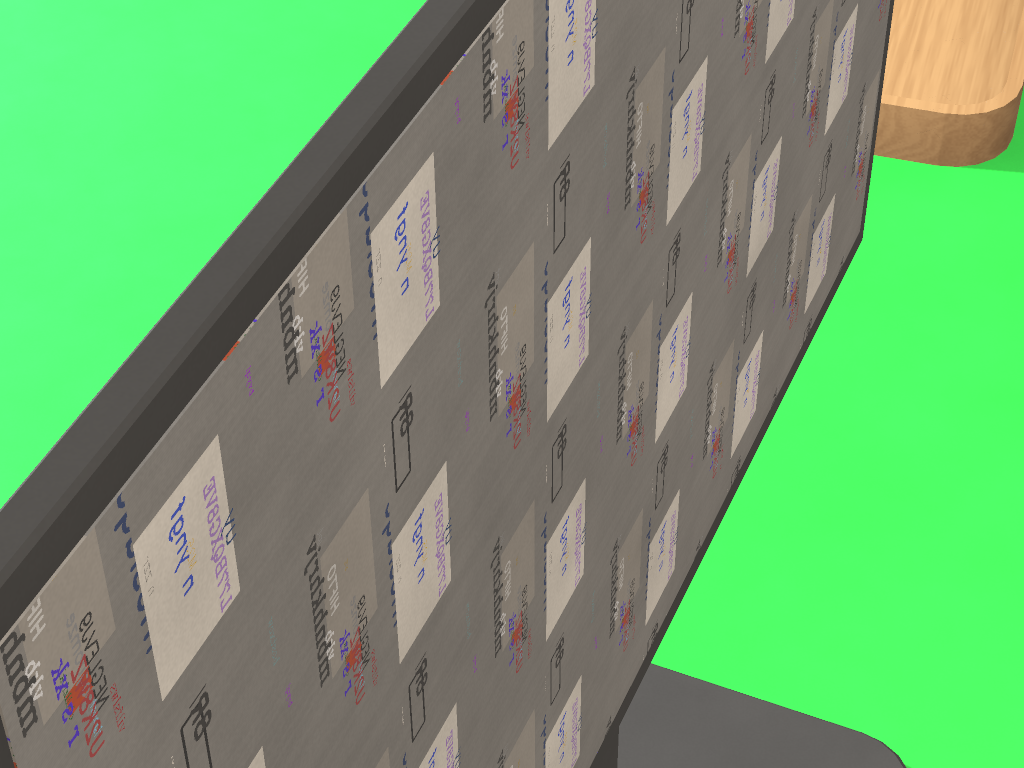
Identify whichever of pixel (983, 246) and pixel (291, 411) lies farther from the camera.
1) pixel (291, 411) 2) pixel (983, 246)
2

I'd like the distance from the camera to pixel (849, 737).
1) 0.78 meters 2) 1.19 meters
1

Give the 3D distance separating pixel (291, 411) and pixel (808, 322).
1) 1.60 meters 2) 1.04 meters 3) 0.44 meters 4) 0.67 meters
3

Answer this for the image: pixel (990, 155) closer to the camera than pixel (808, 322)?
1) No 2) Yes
1

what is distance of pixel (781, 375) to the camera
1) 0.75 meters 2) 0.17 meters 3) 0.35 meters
1

